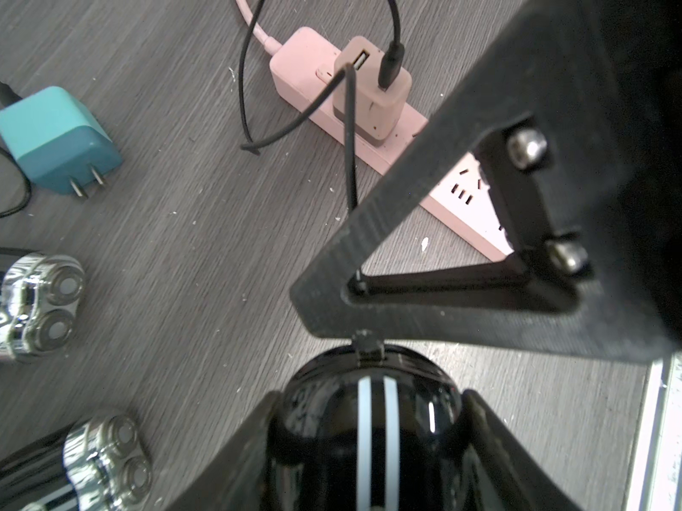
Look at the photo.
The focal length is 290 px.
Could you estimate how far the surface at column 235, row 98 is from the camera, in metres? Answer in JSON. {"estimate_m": 0.219}
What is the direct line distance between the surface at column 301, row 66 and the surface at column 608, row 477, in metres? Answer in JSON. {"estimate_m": 0.359}
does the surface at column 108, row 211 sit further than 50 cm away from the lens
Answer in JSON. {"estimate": false}
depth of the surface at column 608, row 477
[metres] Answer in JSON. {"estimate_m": 0.200}
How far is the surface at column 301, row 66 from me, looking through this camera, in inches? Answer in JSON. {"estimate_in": 7.8}
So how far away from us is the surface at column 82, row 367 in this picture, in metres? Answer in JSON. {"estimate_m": 0.189}
